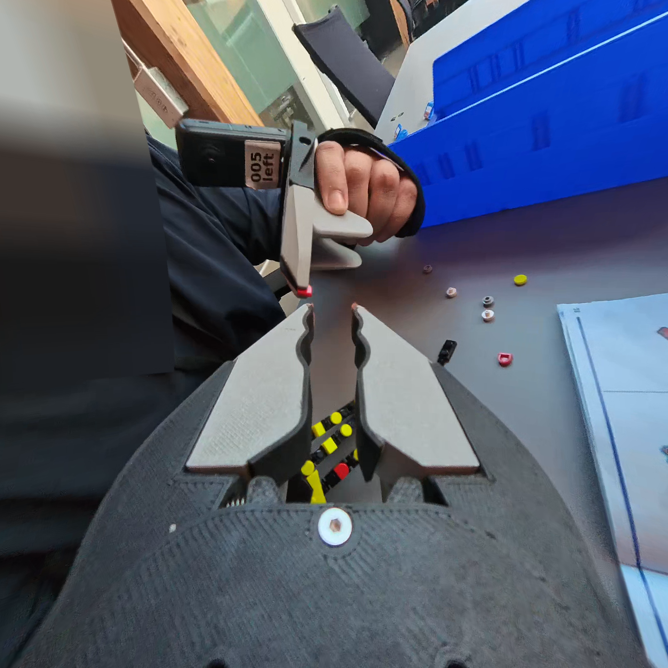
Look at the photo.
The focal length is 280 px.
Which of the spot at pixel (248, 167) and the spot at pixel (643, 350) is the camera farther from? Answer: spot at pixel (248, 167)
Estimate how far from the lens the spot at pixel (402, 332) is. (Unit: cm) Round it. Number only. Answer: 25
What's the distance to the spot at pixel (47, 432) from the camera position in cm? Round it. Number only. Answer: 21
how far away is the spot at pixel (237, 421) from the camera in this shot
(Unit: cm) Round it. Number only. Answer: 7
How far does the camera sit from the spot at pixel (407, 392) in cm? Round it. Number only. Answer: 8
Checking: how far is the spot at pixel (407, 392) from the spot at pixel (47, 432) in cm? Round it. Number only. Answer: 27
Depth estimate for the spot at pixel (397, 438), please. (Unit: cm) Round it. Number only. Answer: 7
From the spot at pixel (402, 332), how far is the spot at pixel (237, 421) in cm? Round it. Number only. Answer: 20
